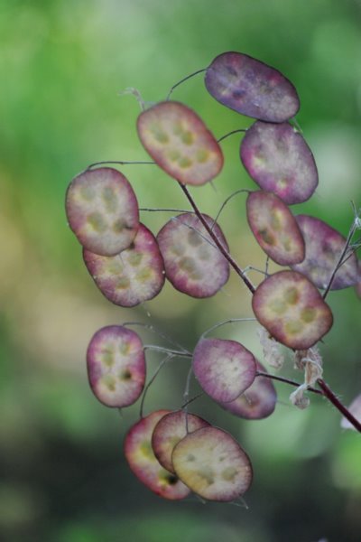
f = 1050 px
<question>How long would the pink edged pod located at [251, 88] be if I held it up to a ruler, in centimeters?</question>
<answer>Roughly 4.1 cm.</answer>
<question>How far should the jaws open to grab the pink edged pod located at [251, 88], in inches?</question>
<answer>roughly 0.9 in</answer>
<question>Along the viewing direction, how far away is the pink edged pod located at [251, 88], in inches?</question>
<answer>It's about 17.1 in away.</answer>
